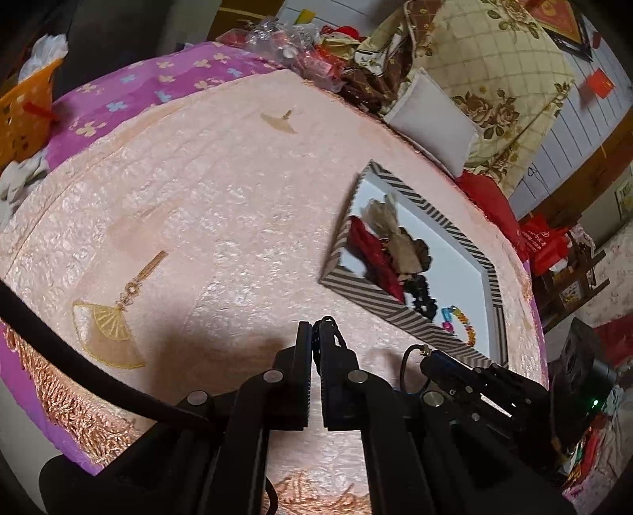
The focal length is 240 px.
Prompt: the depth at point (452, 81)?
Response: 0.715 metres

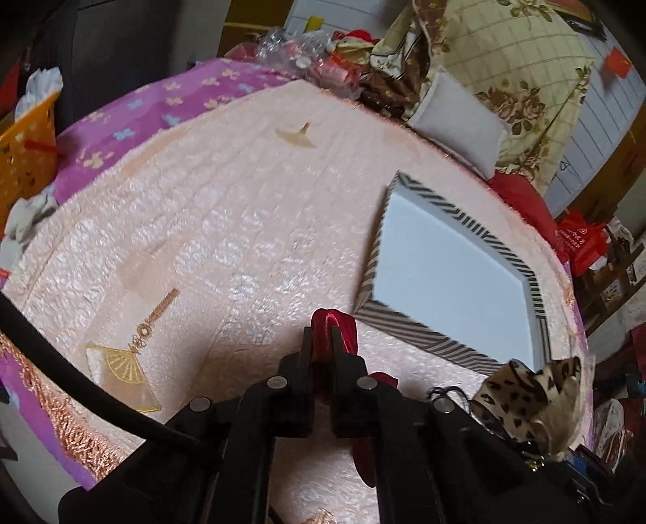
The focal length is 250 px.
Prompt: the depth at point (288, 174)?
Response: 0.292 metres

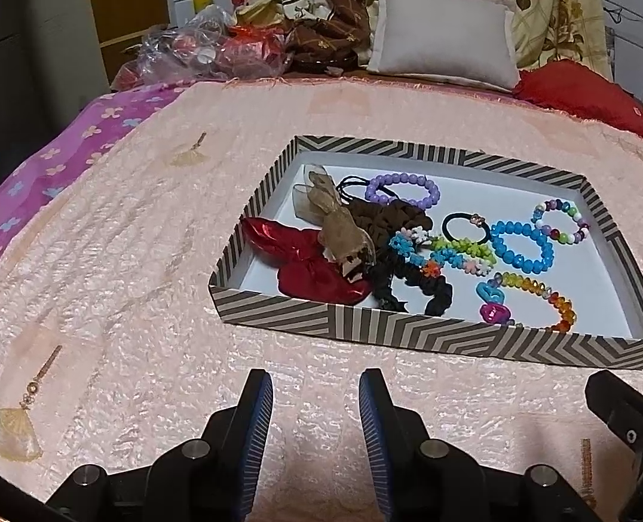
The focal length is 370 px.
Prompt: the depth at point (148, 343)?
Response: 0.236 metres

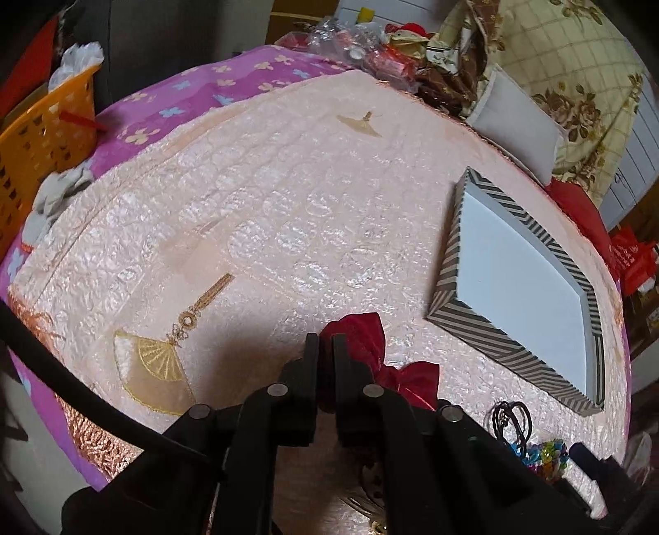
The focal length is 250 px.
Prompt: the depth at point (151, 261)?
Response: 0.149 metres

